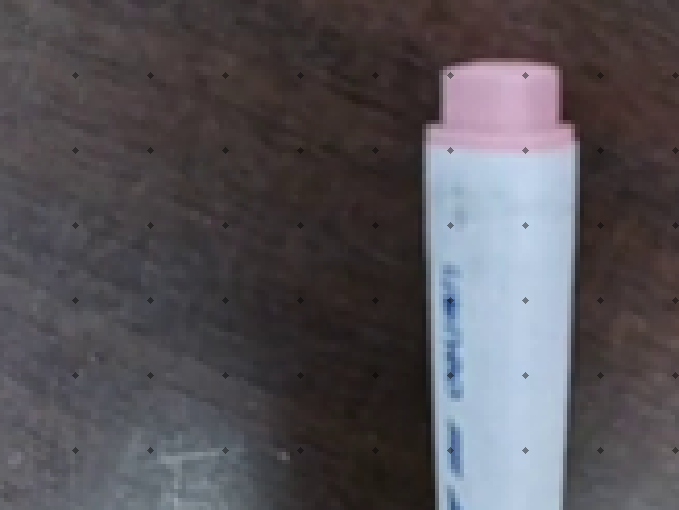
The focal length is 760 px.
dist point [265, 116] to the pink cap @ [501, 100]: 2 centimetres
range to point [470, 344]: 7 centimetres
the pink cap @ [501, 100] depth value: 6 centimetres
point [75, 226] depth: 8 centimetres
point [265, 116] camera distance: 7 centimetres
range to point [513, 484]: 7 centimetres
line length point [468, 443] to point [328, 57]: 4 centimetres
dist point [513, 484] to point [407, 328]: 2 centimetres
